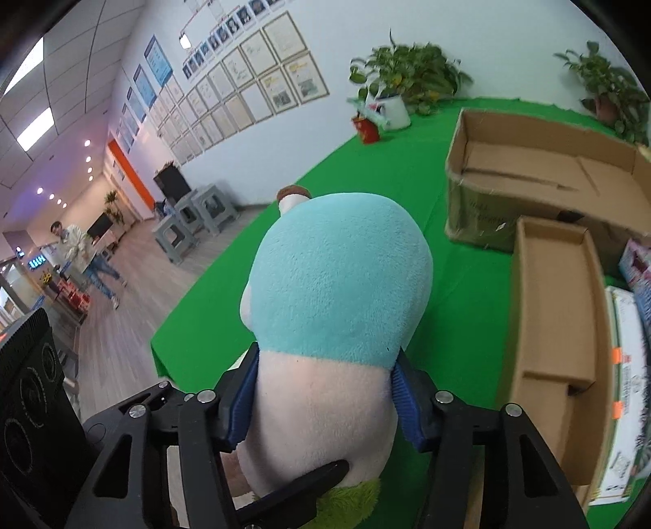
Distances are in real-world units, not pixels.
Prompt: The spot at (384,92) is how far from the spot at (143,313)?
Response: about 290.5 centimeters

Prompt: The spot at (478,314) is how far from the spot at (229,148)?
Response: about 276.5 centimeters

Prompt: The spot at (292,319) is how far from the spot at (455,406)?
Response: about 6.6 centimeters

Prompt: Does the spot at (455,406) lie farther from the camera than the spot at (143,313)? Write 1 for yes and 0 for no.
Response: 0

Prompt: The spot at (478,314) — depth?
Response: about 20.7 centimeters

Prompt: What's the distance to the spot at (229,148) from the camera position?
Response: about 224.2 centimeters

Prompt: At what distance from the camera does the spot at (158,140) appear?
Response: about 283.9 centimeters

